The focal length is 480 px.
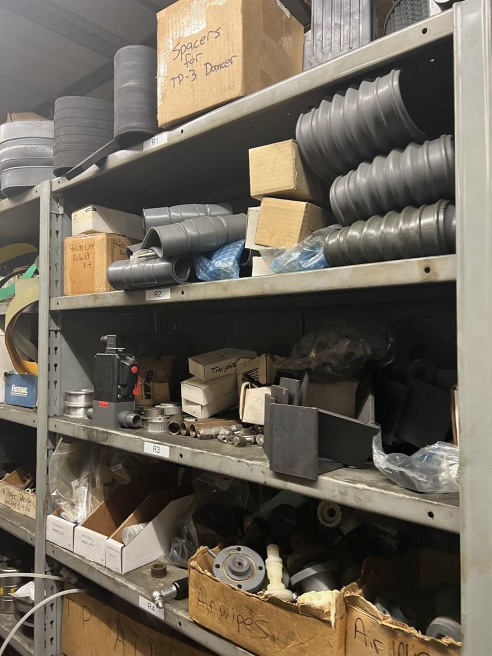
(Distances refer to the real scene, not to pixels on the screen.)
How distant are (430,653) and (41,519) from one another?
1219 millimetres

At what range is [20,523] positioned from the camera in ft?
5.36

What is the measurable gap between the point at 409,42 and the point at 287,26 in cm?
43

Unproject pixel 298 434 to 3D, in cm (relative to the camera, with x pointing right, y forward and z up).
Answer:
(9, 86, -19)

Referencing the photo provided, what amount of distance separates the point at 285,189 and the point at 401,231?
0.95 ft

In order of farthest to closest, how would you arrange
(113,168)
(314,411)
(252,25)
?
1. (113,168)
2. (252,25)
3. (314,411)

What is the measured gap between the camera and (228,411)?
138 cm

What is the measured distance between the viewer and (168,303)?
4.12ft

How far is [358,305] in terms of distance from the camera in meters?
1.43

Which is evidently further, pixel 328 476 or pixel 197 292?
pixel 197 292

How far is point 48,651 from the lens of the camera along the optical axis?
58.7 inches

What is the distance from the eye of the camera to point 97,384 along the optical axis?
1.37m

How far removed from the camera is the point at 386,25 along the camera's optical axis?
0.97 meters

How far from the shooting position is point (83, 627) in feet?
4.68

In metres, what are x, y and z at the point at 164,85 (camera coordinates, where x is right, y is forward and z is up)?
(-0.20, 1.16, 0.59)

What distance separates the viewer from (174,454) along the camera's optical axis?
111 cm

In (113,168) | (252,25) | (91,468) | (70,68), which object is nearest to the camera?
(252,25)

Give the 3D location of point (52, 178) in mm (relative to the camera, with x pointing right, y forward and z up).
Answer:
(-650, 1605, 501)

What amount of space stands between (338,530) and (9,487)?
127 centimetres

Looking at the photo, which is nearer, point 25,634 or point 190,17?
point 190,17

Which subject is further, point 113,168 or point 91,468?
point 91,468

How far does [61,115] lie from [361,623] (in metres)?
1.47

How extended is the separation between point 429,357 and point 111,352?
89 centimetres
